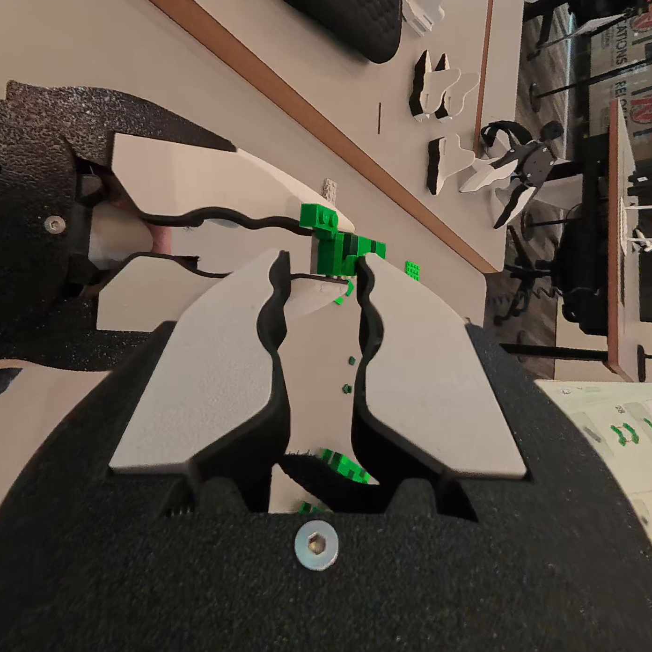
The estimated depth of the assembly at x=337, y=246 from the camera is 13.9cm.
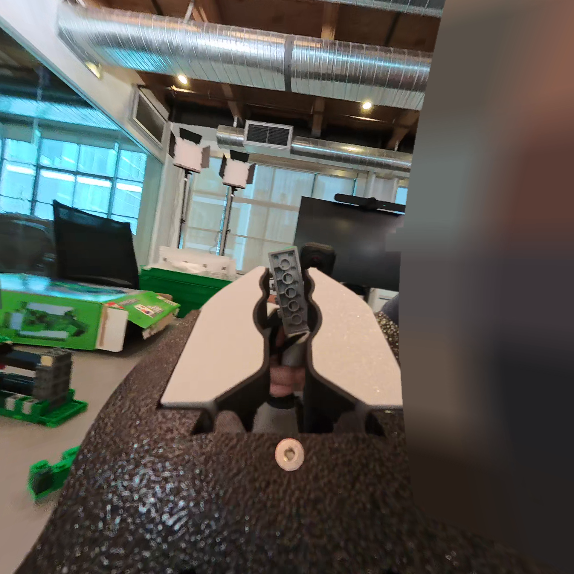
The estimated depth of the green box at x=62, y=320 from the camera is 35.7cm.
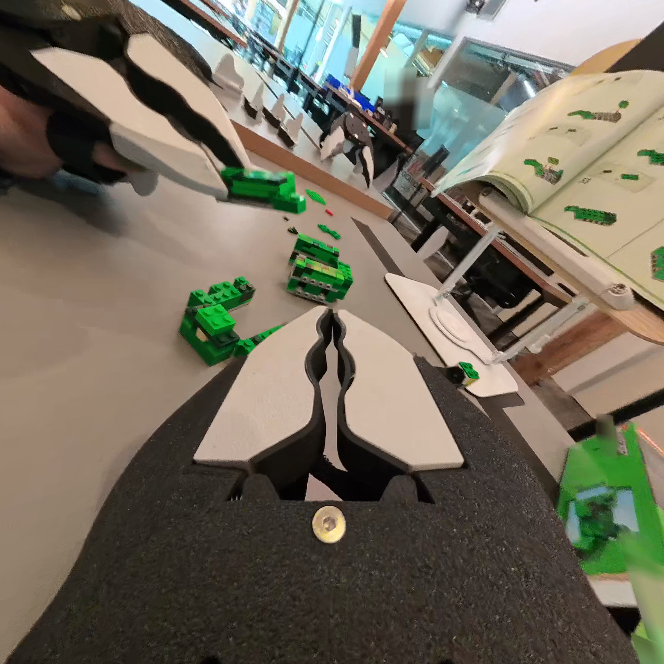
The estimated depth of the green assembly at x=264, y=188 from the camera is 15.4cm.
